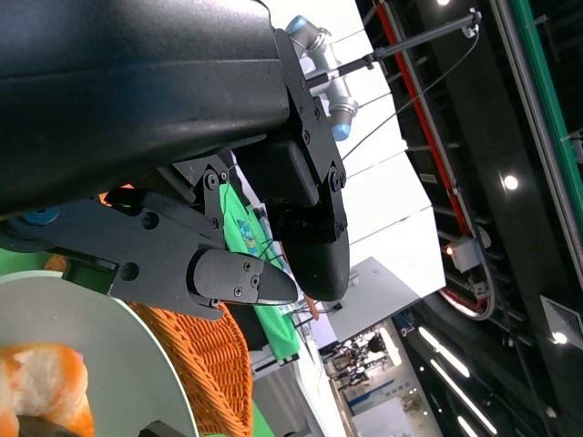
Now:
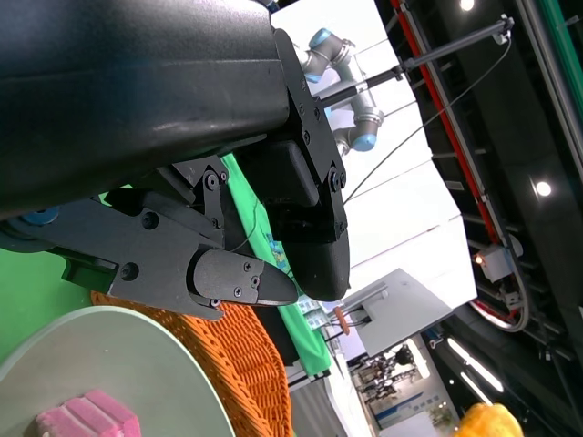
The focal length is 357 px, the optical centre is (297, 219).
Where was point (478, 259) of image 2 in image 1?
[449, 250]
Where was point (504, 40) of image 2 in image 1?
[472, 34]
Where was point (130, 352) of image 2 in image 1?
[78, 321]
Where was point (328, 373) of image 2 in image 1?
[297, 357]
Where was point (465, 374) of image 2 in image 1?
[435, 361]
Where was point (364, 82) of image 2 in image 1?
[336, 69]
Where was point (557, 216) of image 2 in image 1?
[523, 209]
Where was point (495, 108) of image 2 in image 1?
[467, 103]
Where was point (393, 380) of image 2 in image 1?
[366, 367]
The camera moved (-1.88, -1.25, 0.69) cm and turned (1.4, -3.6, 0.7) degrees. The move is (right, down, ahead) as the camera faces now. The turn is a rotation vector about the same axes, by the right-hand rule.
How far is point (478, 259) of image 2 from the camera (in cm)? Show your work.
In image 1: (449, 250)
Lens distortion: small
Without the rotation = (449, 250) rotated by (-1.4, 3.6, -0.7) degrees = (477, 258)
Disparity in x = 477 − 478 = -1 px, too small to triangulate
Depth ≈ 479.0 cm
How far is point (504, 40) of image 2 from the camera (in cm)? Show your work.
In image 1: (472, 34)
Lens distortion: small
Without the rotation = (472, 34) rotated by (-1.4, 3.6, -0.7) degrees = (496, 37)
Disparity in x = 496 − 504 = -8 px, too small to triangulate
Depth ≈ 101.0 cm
